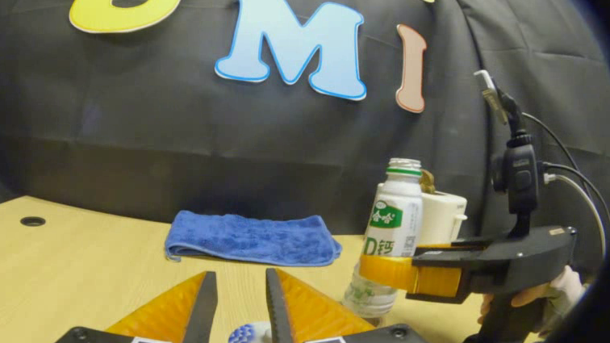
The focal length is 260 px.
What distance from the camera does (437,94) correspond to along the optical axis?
738 millimetres

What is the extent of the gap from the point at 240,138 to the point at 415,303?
1.679ft

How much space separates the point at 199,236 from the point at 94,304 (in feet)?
0.806

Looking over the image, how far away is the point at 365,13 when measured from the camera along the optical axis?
617mm

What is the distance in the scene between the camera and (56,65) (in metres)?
0.322

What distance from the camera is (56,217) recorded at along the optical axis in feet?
1.128

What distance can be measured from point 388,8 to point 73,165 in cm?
104.2

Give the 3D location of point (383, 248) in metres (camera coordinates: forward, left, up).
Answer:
(0.250, -0.086, -0.089)

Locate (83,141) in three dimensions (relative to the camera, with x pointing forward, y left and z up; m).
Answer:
(0.401, 0.479, 0.072)

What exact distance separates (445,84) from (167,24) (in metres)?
0.877

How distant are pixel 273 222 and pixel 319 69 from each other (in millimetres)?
431

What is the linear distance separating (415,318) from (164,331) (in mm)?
370

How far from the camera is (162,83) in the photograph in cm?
46.3

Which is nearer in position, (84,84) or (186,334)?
(186,334)

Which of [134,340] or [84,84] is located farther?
[84,84]

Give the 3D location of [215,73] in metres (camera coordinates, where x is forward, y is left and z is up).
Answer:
(0.505, 0.191, 0.252)

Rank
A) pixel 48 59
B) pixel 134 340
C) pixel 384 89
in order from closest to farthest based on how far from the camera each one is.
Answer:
pixel 134 340, pixel 48 59, pixel 384 89

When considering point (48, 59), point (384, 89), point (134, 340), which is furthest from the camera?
point (384, 89)

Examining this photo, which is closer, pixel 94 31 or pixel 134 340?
pixel 134 340

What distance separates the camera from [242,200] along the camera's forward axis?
0.568m

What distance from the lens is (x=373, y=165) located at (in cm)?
67.7

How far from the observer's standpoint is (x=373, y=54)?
0.635m

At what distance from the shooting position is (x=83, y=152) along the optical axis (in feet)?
1.332
